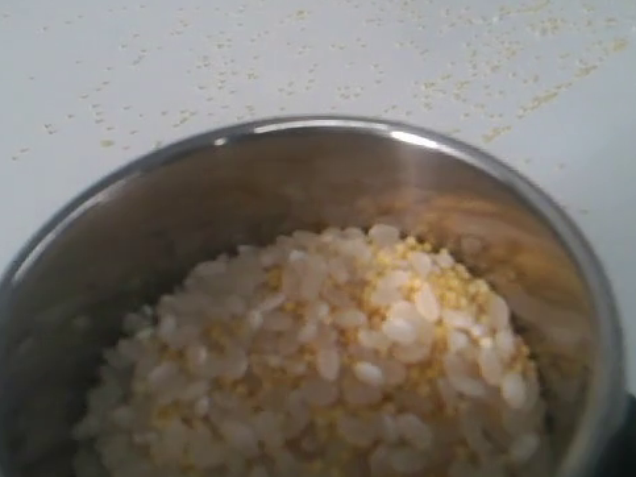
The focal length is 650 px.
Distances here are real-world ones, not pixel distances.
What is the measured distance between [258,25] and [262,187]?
18.8 cm

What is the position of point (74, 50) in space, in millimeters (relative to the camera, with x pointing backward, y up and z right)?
(-272, 80, -103)

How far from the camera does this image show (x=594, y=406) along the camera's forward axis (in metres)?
0.077

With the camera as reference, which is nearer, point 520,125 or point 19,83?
point 520,125

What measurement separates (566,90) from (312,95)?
0.088m

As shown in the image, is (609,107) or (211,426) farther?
(609,107)

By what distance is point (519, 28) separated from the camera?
0.840 feet

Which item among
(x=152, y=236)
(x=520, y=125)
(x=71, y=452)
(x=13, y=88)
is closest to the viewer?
(x=71, y=452)

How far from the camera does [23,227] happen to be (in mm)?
195

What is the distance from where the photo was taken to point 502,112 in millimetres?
218

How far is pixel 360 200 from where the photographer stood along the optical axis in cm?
11.2

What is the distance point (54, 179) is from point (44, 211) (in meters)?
0.015

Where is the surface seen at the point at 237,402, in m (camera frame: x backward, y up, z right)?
(-0.092, -0.023, -0.011)

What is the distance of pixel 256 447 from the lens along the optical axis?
0.287ft

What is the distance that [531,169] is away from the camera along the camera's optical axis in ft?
0.644

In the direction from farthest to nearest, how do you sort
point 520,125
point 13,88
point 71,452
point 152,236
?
point 13,88
point 520,125
point 152,236
point 71,452

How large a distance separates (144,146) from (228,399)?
14.6cm

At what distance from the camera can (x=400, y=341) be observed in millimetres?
96

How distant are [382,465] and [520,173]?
0.132 metres

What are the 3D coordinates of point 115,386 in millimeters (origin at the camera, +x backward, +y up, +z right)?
(-97, -22, -30)

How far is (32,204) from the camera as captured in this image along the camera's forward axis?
20.2 cm

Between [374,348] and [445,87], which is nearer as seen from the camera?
[374,348]
